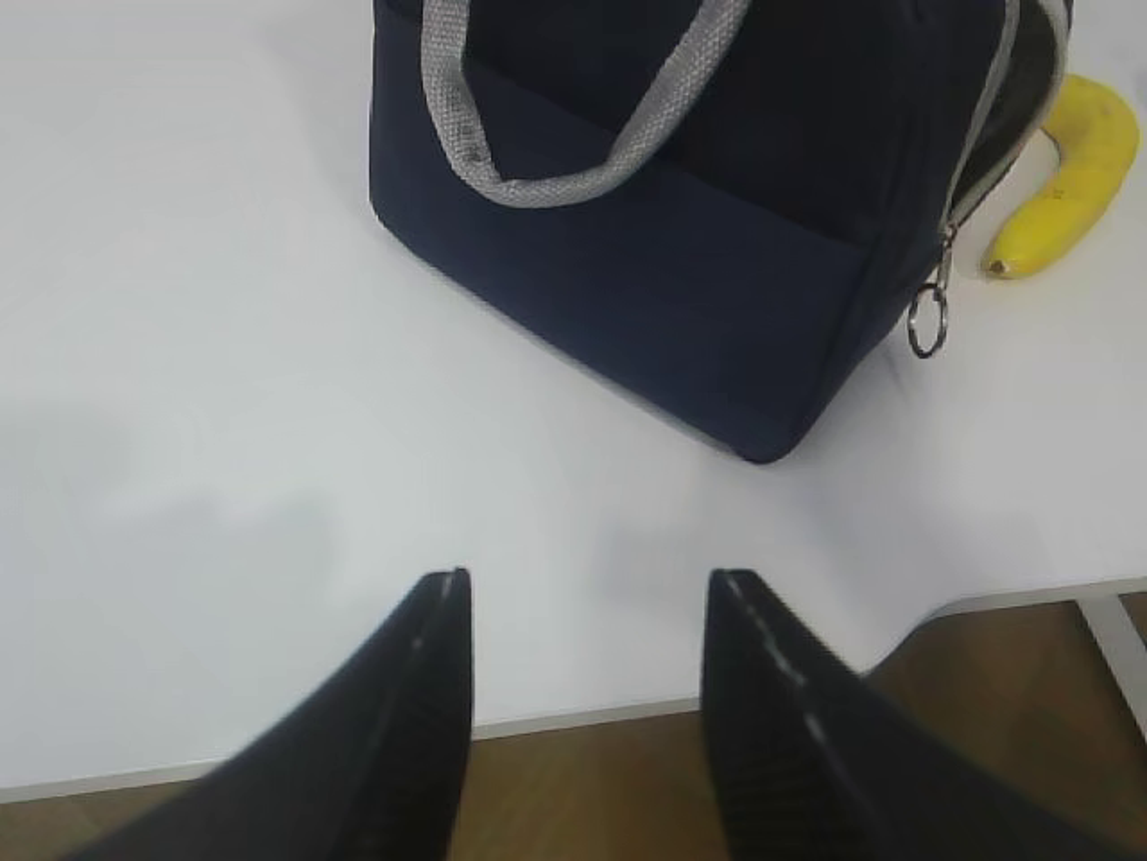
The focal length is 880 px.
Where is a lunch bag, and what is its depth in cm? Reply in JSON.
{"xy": [717, 198], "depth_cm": 27.2}
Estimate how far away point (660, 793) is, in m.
0.27
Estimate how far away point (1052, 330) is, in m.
0.40
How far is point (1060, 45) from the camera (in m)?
0.25
